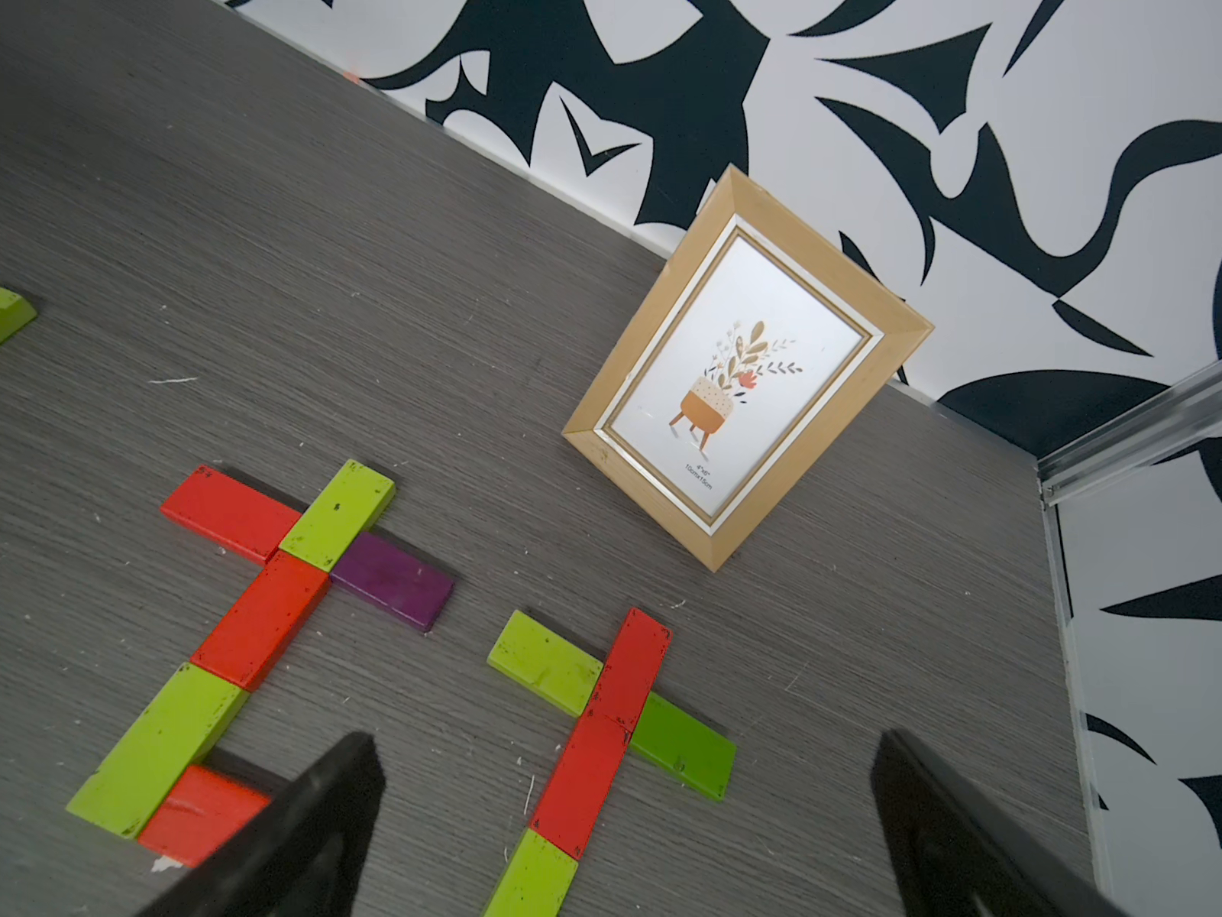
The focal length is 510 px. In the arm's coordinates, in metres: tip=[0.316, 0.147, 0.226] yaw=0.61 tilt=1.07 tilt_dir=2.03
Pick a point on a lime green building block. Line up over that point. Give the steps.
Lime green building block: pixel (350, 504)
Spot straight below the gripper: (530, 803)
Gap right in the picture ≈ -0.120 m
Gap up in the picture ≈ 0.134 m
Picture right, in the arm's axes = (cos(yaw), sin(yaw)) = (cos(0.61), sin(0.61)) = (0.820, 0.573)
Picture up, in the arm's axes = (-sin(yaw), cos(yaw)) = (-0.573, 0.820)
Move = gap right × picture right + gap up × picture up = -0.120 × (0.820, 0.573) + 0.134 × (-0.573, 0.820) = (-0.175, 0.041) m
Target = tip + move = (0.316, 0.147) + (-0.175, 0.041) = (0.141, 0.188) m
Length of the move = √((-0.175)² + 0.041²) = 0.180 m
Lined up already (within 0.02 m)? 0.180 ≥ 0.02, so no
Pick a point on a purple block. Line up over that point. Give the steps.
Purple block: pixel (376, 571)
Spot straight below the gripper: (530, 803)
Gap right in the picture ≈ -0.097 m
Gap up in the picture ≈ 0.100 m
Picture right, in the arm's axes = (cos(yaw), sin(yaw)) = (cos(0.61), sin(0.61)) = (0.820, 0.573)
Picture up, in the arm's axes = (-sin(yaw), cos(yaw)) = (-0.573, 0.820)
Move = gap right × picture right + gap up × picture up = -0.097 × (0.820, 0.573) + 0.100 × (-0.573, 0.820) = (-0.137, 0.026) m
Target = tip + move = (0.316, 0.147) + (-0.137, 0.026) = (0.179, 0.173) m
Length of the move = √((-0.137)² + 0.026²) = 0.139 m
Lined up already (within 0.02 m)? 0.139 ≥ 0.02, so no
